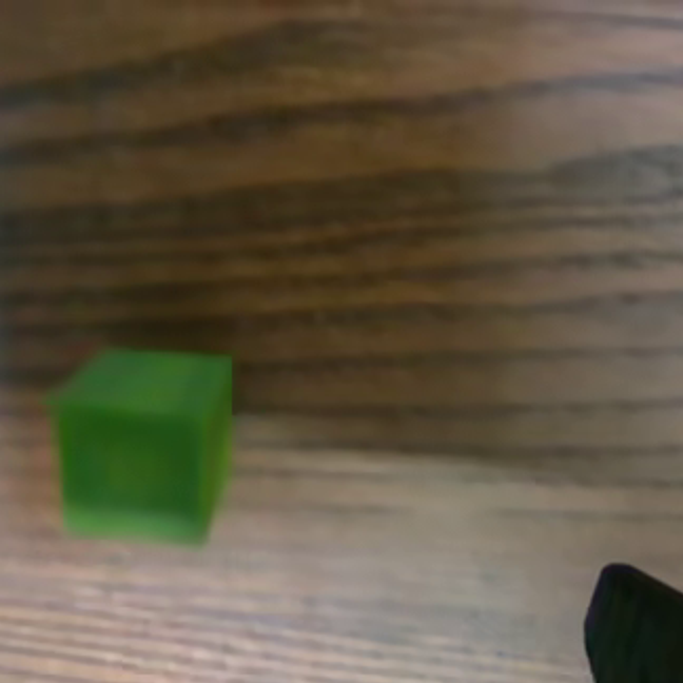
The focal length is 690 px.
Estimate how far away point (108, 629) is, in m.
0.16
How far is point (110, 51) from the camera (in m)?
0.12
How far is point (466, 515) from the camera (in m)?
0.14
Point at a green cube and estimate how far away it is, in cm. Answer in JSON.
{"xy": [144, 441], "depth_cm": 11.2}
